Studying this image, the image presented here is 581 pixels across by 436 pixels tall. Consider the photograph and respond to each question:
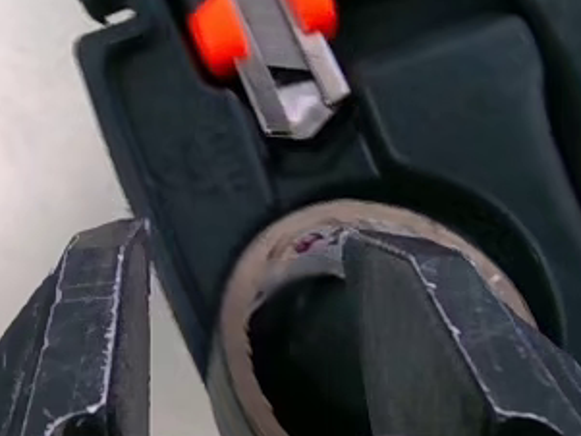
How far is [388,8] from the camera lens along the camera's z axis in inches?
6.04

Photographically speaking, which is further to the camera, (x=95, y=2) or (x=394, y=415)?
(x=95, y=2)

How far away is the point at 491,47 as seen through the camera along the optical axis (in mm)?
141

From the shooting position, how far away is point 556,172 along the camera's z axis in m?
0.135

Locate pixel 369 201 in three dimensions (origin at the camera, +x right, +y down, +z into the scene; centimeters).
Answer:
(1.3, -0.3, 13.7)

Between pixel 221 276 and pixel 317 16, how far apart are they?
51 millimetres

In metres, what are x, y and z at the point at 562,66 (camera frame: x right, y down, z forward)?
(0.047, -0.027, 0.142)

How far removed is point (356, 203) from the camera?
13.4 centimetres

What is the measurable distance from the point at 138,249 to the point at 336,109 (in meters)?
0.053

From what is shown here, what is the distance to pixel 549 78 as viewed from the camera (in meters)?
0.143

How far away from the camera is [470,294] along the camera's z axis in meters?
0.086

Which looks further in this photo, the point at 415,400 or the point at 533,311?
the point at 533,311

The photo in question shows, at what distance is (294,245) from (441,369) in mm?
52

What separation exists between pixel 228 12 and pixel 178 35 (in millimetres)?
10

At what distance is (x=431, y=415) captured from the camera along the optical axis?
83mm

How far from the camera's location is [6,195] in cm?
15.6

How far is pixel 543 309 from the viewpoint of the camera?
5.10 inches

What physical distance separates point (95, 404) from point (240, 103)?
0.269ft

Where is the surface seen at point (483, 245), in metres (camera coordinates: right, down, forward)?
(0.032, 0.005, 0.135)

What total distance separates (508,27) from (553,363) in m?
0.083
